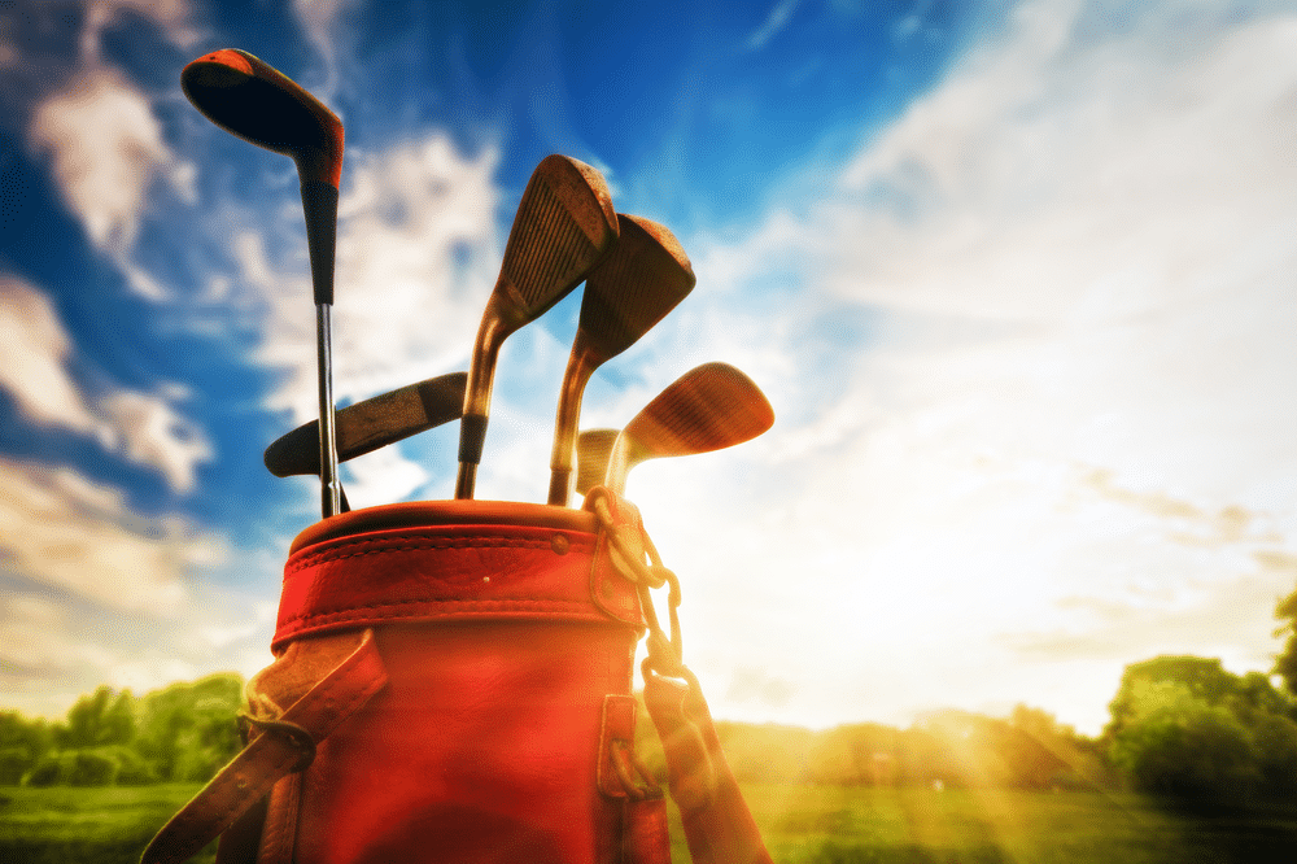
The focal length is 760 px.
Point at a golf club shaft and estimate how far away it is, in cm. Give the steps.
Position in the image: (326, 415)
Endpoints: (321, 304), (331, 514)
Size in the image = √((331 - 321)² + (514 - 304)²) = 210 px
Actual size ≈ 13.2 cm
Distance = focal length × actual size / size in the image = 760 × 13.2 / 210 = 47.8 cm
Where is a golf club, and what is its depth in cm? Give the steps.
Position in the image: (317, 169)
Endpoints: (247, 52), (340, 507)
Size in the image = √((340 - 247)² + (507 - 52)²) = 464 px
Actual size ≈ 28.9 cm
Distance = focal length × actual size / size in the image = 760 × 28.9 / 464 = 47.3 cm
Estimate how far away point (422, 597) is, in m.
0.34
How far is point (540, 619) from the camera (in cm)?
34.4
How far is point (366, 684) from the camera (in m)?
0.33
